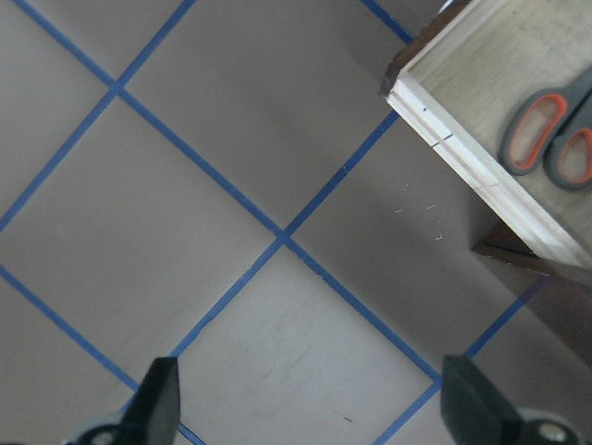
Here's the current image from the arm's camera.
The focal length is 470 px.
Along the approach direction, how far is the scissors near column 550, row 128 past the fingertips, in metres? Answer in JSON.

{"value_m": 0.219}

Is the scissors near column 550, row 128 located at the right of the gripper, in this picture? Answer in JSON.

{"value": true}

In camera terms, does the TCP go up or down to point at the scissors near column 550, row 128? Answer in JSON.

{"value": "up"}

